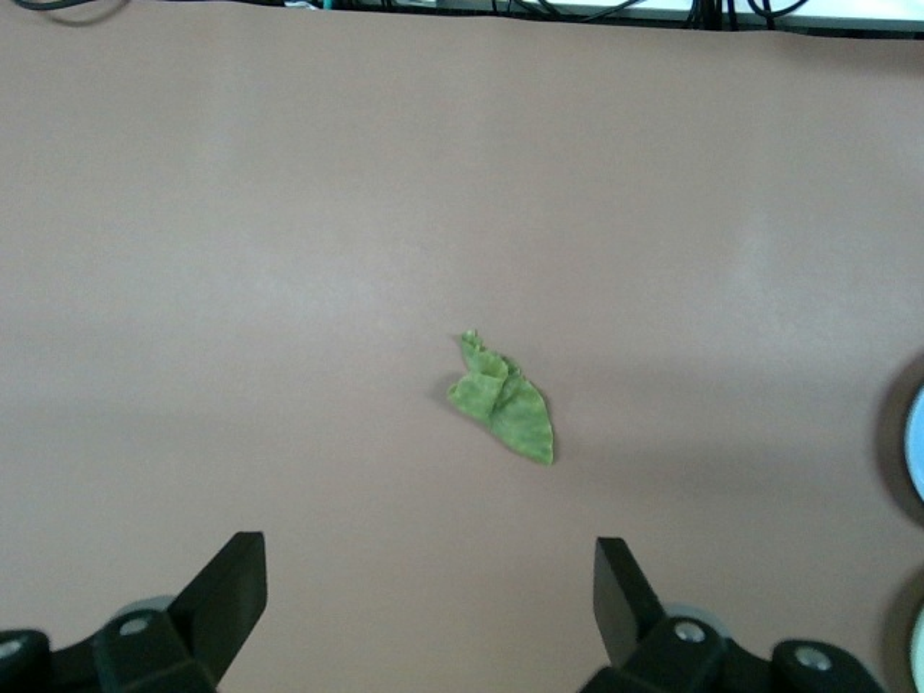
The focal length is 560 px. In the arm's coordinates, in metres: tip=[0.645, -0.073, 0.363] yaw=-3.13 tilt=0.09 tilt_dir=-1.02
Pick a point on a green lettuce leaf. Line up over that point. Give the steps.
Green lettuce leaf: pixel (495, 396)
Going straight down, the gripper lands at: (475, 415)
Gap right in the image ≈ 0.019 m
Gap up in the image ≈ 0.019 m
Image right, in the arm's axes = (cos(yaw), sin(yaw)) = (cos(-3.13), sin(-3.13)) = (-1.000, -0.012)
Image up, in the arm's axes = (-sin(yaw), cos(yaw)) = (0.012, -1.000)
Move = gap right · image right + gap up · image up = 0.019 · (-1.000, -0.012) + 0.019 · (0.012, -1.000) = (-0.019, -0.019) m
Target = tip + move = (0.645, -0.073) + (-0.019, -0.019) = (0.626, -0.092) m
Length of the move = √((-0.019)² + (-0.019)²) = 0.027 m
Lined up already (within 0.02 m)? 0.027 ≥ 0.02, so no
